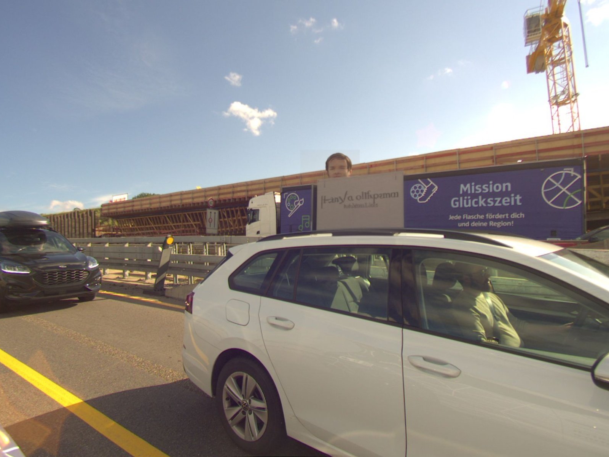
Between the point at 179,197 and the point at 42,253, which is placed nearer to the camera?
the point at 42,253

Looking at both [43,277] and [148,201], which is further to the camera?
[148,201]

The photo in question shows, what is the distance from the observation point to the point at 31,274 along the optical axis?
22.8 ft

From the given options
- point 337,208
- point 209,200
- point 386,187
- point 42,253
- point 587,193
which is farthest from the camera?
point 209,200

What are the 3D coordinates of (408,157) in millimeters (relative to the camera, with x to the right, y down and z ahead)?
(6200, -4144, 23207)

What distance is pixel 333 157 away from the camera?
85.7 feet

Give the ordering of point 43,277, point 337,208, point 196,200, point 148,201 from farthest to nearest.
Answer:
point 148,201, point 196,200, point 337,208, point 43,277

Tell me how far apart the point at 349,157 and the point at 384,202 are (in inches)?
332

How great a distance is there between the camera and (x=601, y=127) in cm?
1804

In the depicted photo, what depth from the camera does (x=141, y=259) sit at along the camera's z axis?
11113mm

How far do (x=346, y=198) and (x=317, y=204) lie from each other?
1.75m

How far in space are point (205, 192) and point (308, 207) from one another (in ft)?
54.4

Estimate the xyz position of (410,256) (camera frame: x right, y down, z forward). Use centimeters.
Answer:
(61, 16, 223)

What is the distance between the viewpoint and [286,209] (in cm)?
2122

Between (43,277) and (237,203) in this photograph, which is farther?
(237,203)

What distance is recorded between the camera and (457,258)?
1.91m

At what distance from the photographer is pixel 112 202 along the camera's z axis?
156 feet

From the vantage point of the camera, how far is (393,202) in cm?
1759

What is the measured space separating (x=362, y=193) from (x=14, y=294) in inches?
575

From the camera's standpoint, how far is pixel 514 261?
176 cm

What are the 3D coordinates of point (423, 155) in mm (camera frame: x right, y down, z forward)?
(6930, -4181, 22670)

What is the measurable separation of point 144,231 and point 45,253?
3851 cm

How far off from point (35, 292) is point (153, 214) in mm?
35142
